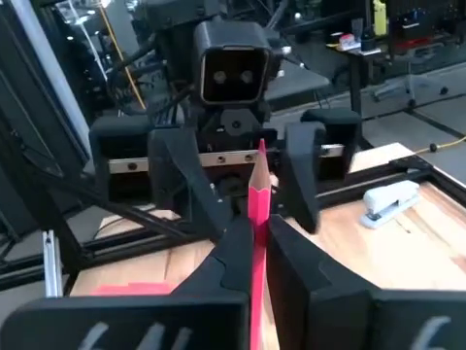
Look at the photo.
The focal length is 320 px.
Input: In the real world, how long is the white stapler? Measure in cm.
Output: 11.3 centimeters.
